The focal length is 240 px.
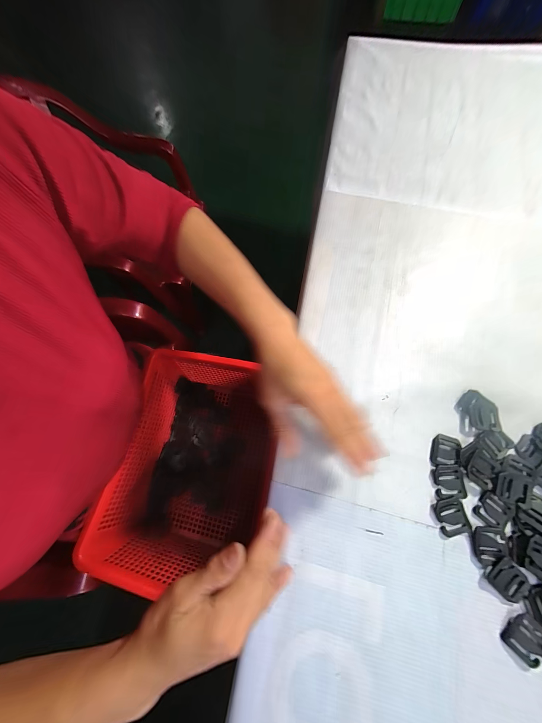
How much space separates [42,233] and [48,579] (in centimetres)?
47.4

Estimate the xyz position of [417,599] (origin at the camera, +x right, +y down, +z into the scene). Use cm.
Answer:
(14.3, 23.3, 24.0)

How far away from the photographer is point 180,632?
6.76 inches

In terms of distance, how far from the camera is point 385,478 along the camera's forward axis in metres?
0.27

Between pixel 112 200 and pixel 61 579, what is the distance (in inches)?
19.95

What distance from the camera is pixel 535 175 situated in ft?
1.34

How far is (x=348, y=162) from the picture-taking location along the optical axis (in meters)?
0.42

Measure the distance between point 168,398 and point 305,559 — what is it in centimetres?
31.0

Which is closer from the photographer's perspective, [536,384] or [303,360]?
[303,360]

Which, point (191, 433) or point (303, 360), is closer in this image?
point (303, 360)

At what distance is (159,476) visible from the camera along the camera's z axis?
408 mm

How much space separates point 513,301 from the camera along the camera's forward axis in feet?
1.12

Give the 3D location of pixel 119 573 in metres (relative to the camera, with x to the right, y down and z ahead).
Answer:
(-0.187, 0.262, 0.302)

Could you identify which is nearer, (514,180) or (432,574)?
(432,574)

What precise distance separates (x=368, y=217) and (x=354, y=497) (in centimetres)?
38.5

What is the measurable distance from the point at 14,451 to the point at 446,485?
0.38 meters

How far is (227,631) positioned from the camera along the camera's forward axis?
0.571 ft

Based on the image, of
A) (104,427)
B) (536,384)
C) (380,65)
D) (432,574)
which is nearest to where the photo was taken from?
(104,427)

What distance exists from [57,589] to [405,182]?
0.82m

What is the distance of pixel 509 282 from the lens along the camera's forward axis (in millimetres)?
351

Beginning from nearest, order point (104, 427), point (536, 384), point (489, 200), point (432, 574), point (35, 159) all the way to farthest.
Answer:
point (35, 159) < point (104, 427) < point (432, 574) < point (536, 384) < point (489, 200)

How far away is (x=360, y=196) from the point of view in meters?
0.40

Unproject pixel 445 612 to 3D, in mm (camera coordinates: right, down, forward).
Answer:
(168, 242, 236)
